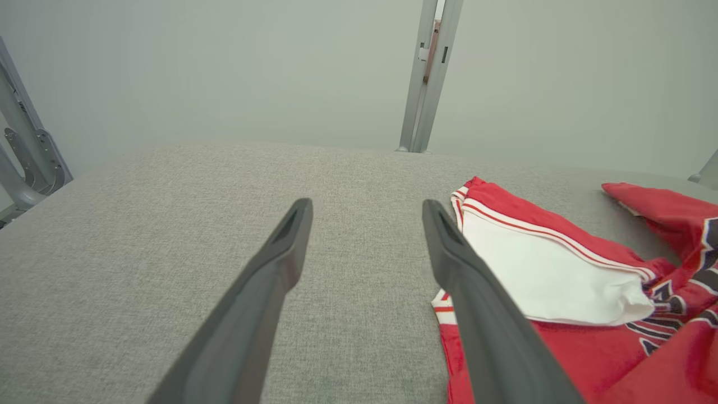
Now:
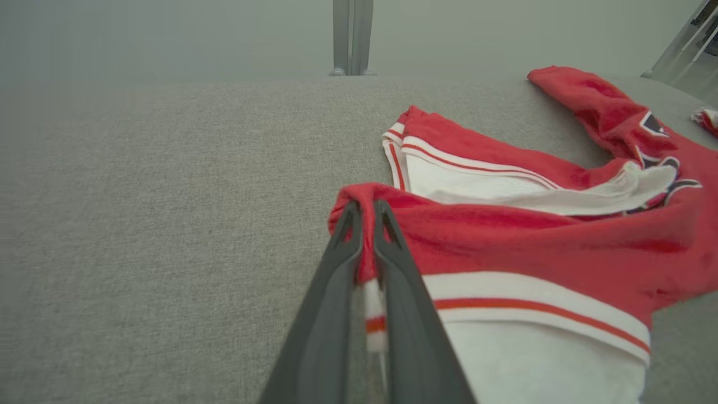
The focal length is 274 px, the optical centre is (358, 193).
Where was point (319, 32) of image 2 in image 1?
[392, 119]
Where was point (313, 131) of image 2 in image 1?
[399, 186]
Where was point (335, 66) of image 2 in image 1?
[400, 145]
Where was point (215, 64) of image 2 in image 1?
[309, 134]
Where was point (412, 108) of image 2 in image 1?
[475, 177]
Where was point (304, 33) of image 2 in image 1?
[381, 119]
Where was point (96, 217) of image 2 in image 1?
[268, 216]
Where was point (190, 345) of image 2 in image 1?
[332, 292]
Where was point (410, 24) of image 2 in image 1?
[465, 119]
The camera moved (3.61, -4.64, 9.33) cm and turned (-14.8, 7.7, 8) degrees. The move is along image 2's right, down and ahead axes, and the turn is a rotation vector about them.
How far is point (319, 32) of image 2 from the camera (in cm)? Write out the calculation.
In image 1: (392, 119)
Lens distortion: small
Corrected for the turn = (392, 119) rotated by (14.8, -7.7, -8) degrees = (340, 34)
Parallax in x = 340 - 319 = 21 px
Pixels from centre = 340 - 358 = -18 px
Depth = (focal length * move right - pixels from centre * move ahead) / parallax = (274 * 3.61 - (-18) * 9.33) / 21 = (989.14 - (-167.94)) / 21 = 1157.08 / 21 = 55.1 cm
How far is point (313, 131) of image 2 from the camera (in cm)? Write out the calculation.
In image 1: (399, 186)
Lens distortion: small
Corrected for the turn = (399, 186) rotated by (14.8, -7.7, -8) degrees = (356, 110)
Parallax in x = 356 - 313 = 43 px
Pixels from centre = 356 - 358 = -2 px
Depth = (focal length * move right - pixels from centre * move ahead) / parallax = (274 * 3.61 - (-2) * 9.33) / 43 = (989.14 - (-18.66)) / 43 = 1007.8 / 43 = 23.4 cm
